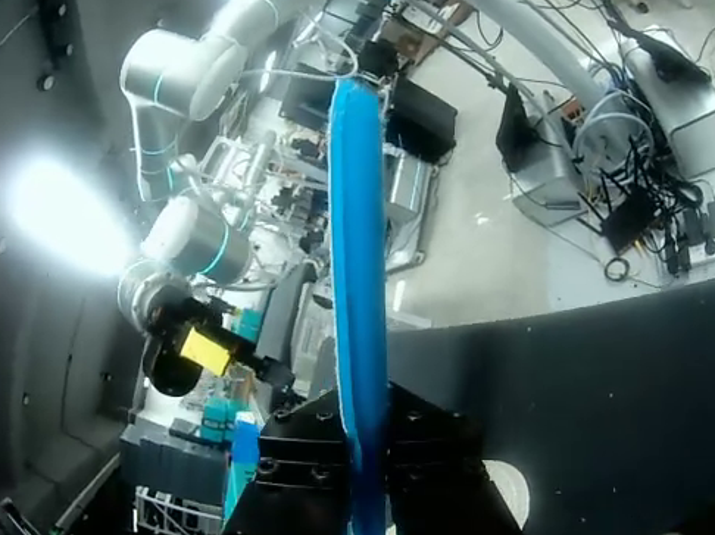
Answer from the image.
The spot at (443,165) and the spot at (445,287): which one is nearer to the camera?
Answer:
The closer one is the spot at (445,287).
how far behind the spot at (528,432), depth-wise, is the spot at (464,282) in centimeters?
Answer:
Just about 120 cm.
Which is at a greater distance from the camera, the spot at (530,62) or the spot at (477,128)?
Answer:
The spot at (477,128), I'd say.
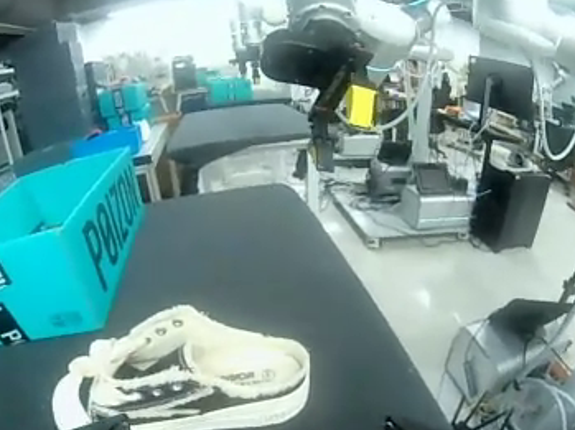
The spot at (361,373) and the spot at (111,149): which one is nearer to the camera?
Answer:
The closer one is the spot at (361,373).
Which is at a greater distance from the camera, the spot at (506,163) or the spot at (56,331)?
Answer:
The spot at (506,163), I'd say.
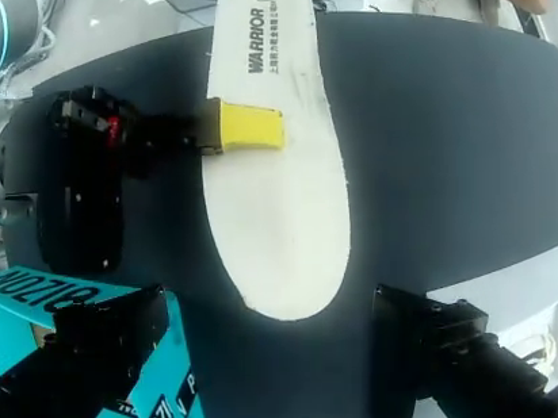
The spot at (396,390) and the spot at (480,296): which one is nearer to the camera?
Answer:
The closer one is the spot at (480,296).
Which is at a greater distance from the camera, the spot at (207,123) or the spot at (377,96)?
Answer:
The spot at (377,96), I'd say.
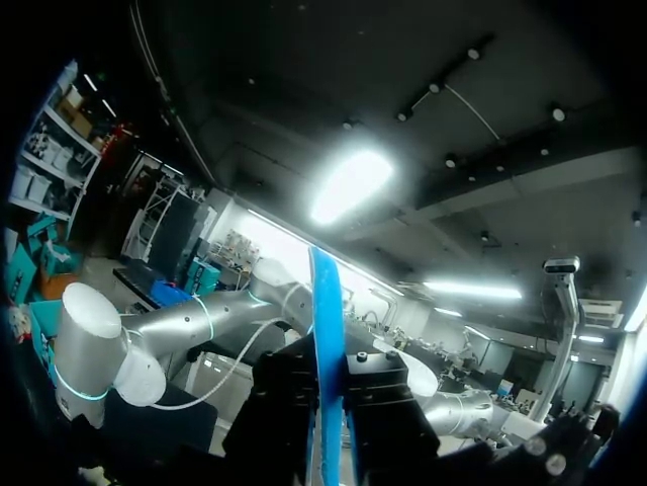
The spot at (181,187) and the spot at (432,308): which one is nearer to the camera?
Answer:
The closer one is the spot at (181,187).
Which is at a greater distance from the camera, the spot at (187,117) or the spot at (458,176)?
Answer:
The spot at (187,117), I'd say.
